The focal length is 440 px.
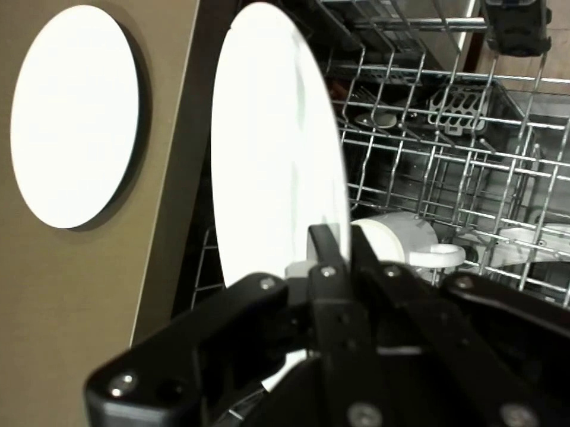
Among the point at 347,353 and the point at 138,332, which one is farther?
the point at 138,332

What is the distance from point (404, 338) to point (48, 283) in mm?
415

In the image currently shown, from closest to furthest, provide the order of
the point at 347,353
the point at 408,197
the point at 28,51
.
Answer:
the point at 347,353, the point at 28,51, the point at 408,197

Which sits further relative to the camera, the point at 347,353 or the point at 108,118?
the point at 108,118

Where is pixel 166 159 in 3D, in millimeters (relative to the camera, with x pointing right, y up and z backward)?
(-93, 42, -338)

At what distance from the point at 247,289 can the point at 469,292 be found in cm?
6.0

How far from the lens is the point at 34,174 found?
411 mm

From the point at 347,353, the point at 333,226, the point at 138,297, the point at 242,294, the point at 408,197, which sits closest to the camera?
the point at 347,353

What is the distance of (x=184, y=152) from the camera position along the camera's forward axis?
1.145ft

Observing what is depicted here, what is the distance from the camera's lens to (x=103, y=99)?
0.36 m

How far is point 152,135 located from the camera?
347 mm

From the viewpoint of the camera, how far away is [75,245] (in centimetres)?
40.1

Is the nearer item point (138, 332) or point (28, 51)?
point (138, 332)

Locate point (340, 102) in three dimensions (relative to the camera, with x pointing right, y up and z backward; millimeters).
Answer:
(75, 152, -598)

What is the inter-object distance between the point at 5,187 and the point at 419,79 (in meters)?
0.53

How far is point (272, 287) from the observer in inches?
4.73

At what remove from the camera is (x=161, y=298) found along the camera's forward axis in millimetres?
369

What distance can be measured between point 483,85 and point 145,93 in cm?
39.7

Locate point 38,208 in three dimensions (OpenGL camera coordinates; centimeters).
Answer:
(-23.6, 0.5, -40.3)

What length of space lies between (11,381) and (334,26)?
0.56m

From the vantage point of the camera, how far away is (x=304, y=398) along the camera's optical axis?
0.08 m

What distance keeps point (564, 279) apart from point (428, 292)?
0.45m

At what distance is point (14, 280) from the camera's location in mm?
463
